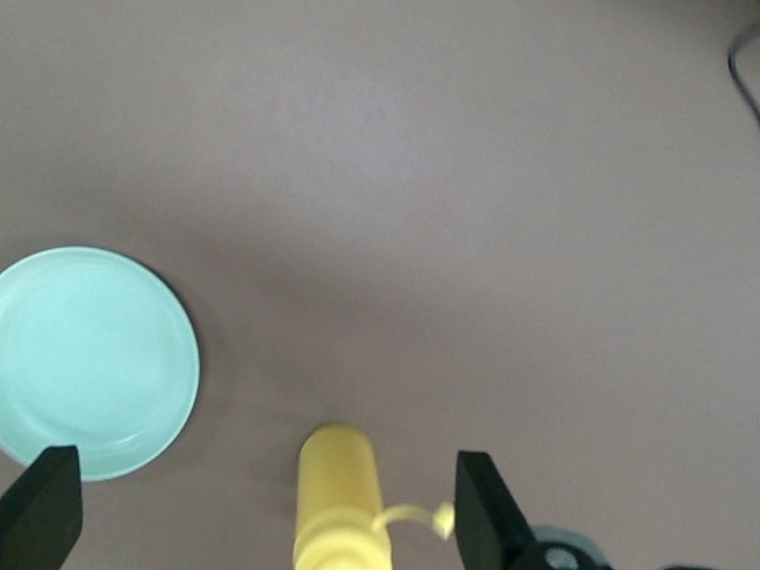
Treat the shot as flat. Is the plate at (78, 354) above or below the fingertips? above
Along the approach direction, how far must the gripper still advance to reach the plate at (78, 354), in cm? 37.8
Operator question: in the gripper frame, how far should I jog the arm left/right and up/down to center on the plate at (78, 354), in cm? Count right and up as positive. (-19.0, -8.8)
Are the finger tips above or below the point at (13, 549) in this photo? above
